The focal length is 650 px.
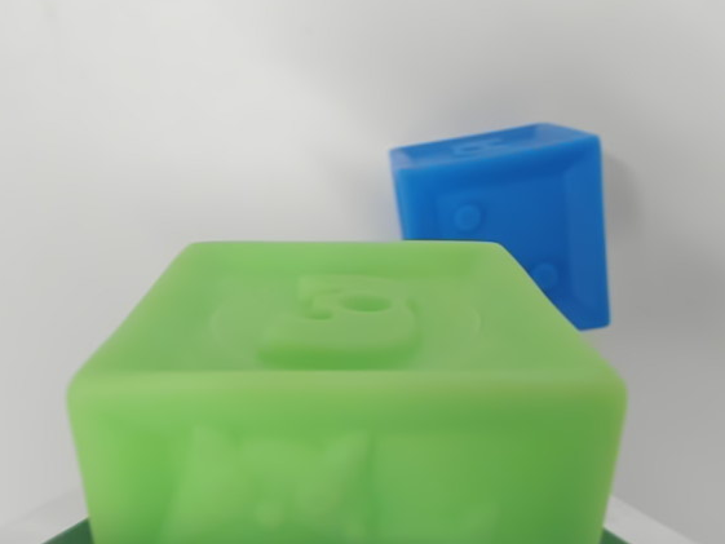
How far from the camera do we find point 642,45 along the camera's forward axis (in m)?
0.216

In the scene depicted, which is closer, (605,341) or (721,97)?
(721,97)

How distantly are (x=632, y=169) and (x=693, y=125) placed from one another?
24 millimetres

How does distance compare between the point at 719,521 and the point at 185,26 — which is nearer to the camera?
the point at 185,26

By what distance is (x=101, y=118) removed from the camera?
0.220 m

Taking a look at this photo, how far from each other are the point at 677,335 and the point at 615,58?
0.102 meters

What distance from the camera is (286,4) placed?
212mm

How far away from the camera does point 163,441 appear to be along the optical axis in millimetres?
74

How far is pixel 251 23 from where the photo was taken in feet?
0.700

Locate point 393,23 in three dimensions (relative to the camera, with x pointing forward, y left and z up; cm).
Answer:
(21.4, -1.0, 8.0)

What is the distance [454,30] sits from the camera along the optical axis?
8.44 inches

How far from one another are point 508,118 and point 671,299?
89mm

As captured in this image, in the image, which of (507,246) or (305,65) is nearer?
(507,246)

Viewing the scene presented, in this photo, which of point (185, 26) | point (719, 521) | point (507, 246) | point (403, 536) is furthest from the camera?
point (719, 521)

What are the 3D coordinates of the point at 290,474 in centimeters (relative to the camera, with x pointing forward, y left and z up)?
(7.6, 0.8, -2.4)

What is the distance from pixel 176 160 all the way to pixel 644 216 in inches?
6.42

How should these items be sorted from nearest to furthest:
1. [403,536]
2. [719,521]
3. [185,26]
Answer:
[403,536] → [185,26] → [719,521]

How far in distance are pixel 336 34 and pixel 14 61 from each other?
106 mm

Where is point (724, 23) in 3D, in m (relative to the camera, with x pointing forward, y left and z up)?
(0.215, -0.117, 0.080)

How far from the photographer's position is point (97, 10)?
21.2 cm

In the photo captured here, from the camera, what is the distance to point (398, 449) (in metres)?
0.075

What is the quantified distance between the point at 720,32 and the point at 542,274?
107 mm

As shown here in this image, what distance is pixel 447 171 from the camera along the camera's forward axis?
0.176m
